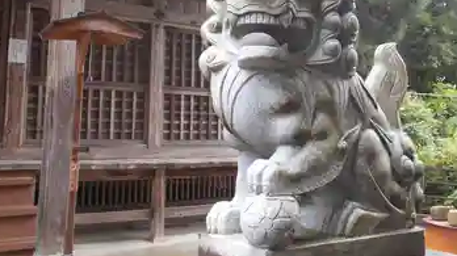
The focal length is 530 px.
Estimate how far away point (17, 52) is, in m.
6.570
